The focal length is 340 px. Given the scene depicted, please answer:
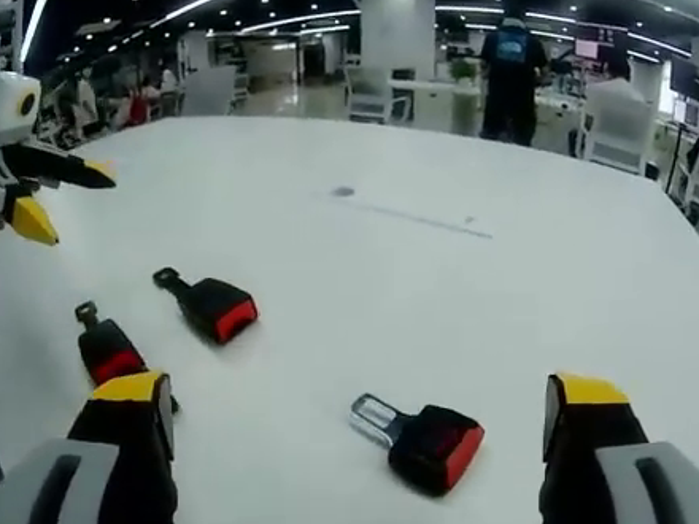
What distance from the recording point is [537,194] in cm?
61.2

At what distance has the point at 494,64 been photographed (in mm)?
2066

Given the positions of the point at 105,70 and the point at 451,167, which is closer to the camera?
the point at 451,167

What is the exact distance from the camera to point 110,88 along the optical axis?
414.6 centimetres

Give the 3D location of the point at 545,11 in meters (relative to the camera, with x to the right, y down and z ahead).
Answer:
(3.048, -3.725, 3.392)

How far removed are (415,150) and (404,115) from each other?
2225 mm

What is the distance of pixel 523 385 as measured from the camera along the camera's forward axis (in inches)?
9.54

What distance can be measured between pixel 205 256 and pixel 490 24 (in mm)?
5929

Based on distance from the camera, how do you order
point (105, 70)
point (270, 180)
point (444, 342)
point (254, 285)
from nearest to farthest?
1. point (444, 342)
2. point (254, 285)
3. point (270, 180)
4. point (105, 70)

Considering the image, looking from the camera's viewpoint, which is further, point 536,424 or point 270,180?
point 270,180

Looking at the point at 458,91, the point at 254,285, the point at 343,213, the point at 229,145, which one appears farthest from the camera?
the point at 458,91

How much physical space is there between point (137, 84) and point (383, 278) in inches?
245.33

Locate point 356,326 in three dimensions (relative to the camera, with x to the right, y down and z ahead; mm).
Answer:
(7, 61, 316)

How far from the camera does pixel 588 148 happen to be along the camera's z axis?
5.603ft

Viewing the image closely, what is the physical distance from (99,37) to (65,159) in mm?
6823

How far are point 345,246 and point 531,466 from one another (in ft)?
1.113

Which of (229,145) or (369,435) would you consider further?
(229,145)

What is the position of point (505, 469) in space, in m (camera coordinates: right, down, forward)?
(0.107, 0.145, 0.182)

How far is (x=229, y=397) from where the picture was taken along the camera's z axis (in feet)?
0.789

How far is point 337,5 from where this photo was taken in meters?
4.639

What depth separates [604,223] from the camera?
50.2 centimetres

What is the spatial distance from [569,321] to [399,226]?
277mm

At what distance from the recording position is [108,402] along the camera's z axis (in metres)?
0.074
